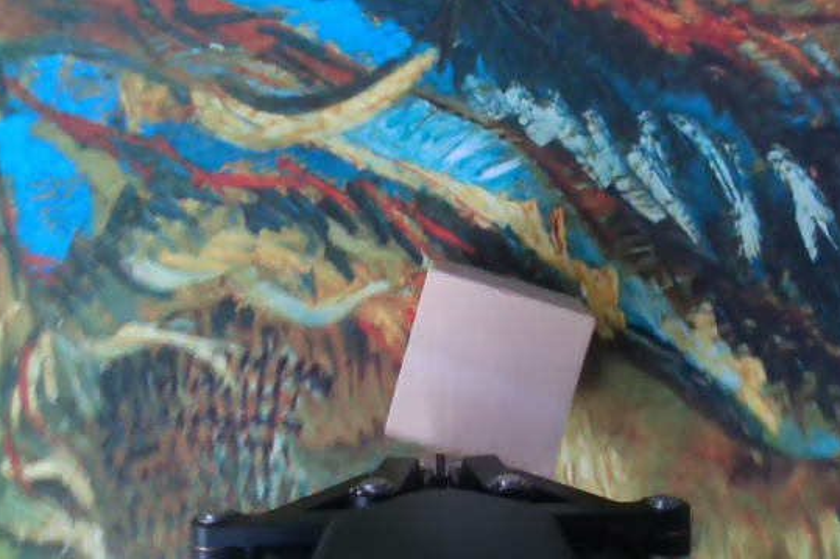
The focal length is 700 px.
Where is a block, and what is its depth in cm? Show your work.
Position in the image: (502, 332)
Edge pixels: (407, 346), (572, 392)
Size in the image = sqrt((572 - 407)^2 + (392 - 346)^2) = 171 px
Real size ≈ 5.8 cm
Distance = focal length * real size / size in the image = 700 * 5.8 / 171 = 23.7 cm
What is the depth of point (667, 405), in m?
0.29
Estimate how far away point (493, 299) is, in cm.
23.8
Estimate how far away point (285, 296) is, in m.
0.30
